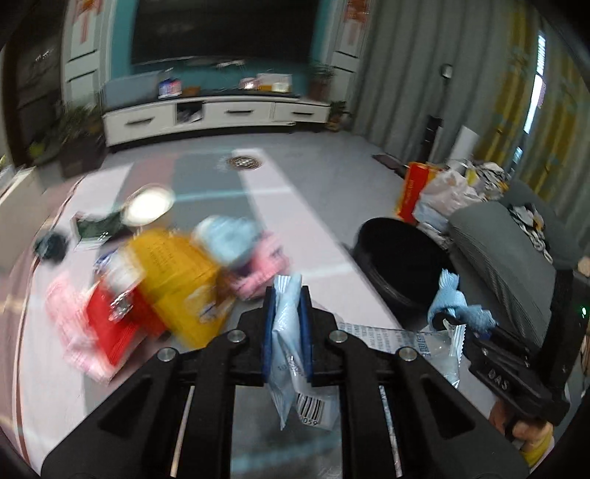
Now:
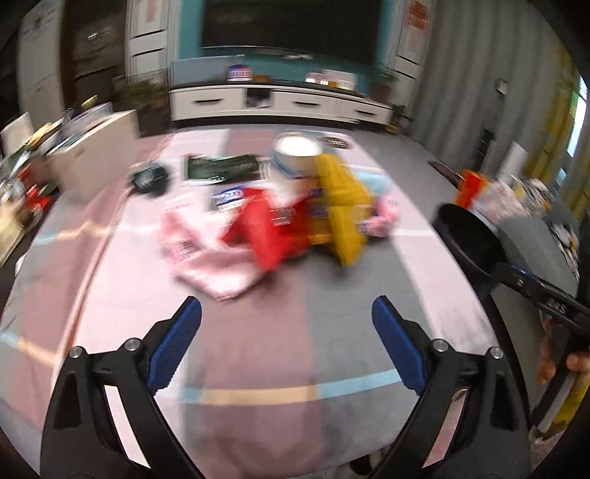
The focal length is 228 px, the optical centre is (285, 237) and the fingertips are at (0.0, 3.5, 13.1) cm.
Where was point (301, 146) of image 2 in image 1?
[152, 204]
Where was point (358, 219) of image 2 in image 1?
[199, 304]
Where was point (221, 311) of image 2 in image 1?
[105, 392]
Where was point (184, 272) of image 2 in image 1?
[73, 354]
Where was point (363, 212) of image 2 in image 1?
[205, 295]
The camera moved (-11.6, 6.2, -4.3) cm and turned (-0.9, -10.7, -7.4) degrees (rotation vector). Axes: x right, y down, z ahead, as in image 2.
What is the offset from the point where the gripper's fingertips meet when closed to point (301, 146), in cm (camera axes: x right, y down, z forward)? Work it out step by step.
Same point in image 1: (152, 204)
Lens distortion: too large to triangulate
Estimated depth ≈ 27.4 cm
Right of the camera ≈ 2.0 cm
Down from the camera ≈ -11.6 cm
From the fingertips = (right, down, depth) − fingertips = (2.0, -11.6, 27.4) − (0.0, 3.5, 13.1) = (2.0, -15.1, 14.3) cm
Between the fingers? no
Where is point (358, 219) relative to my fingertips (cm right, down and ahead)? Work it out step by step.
Same point in image 1: (199, 304)
Lens distortion: too large to triangulate
Estimated depth ≈ 21.8 cm
Right of the camera ≈ 7.3 cm
Down from the camera ≈ -1.8 cm
From the fingertips = (right, down, depth) − fingertips = (7.3, -1.8, 21.8) − (0.0, 3.5, 13.1) = (7.3, -5.3, 8.7) cm
Between the fingers? no
